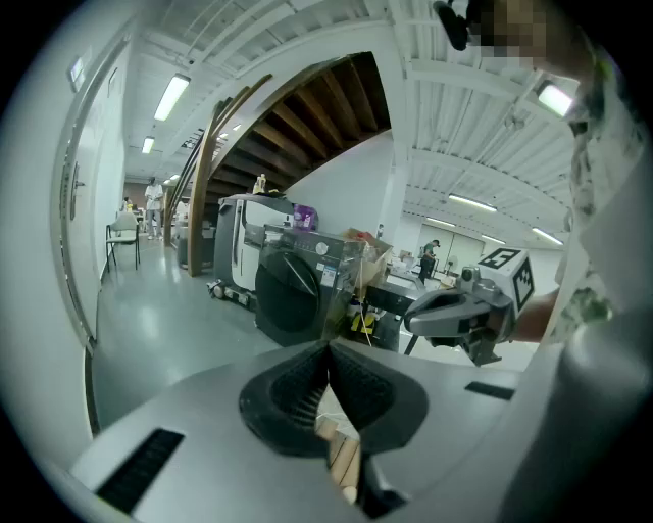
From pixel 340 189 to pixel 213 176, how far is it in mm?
1781

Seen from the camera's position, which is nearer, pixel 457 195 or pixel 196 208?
pixel 196 208

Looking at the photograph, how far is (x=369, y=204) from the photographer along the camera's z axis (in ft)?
6.441

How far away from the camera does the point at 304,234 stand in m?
0.712

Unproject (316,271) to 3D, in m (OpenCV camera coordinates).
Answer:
(-0.044, 0.030, 0.718)

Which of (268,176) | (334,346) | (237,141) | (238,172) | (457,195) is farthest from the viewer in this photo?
(457,195)

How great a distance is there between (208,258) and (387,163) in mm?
2918

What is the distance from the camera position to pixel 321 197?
2171 mm

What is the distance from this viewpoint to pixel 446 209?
13.025 feet

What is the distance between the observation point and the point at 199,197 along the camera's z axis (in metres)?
1.451

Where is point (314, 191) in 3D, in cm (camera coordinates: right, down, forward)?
(-17.3, -111.3, 219.5)

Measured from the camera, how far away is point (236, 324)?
104.3 cm

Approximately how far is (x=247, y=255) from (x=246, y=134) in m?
1.489

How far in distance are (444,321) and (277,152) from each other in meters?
2.525

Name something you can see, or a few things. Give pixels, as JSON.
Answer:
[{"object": "staircase", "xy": [306, 112]}]

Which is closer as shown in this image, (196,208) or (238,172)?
(196,208)

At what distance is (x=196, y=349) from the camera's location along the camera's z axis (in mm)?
755

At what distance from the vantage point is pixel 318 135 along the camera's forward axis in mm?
1790
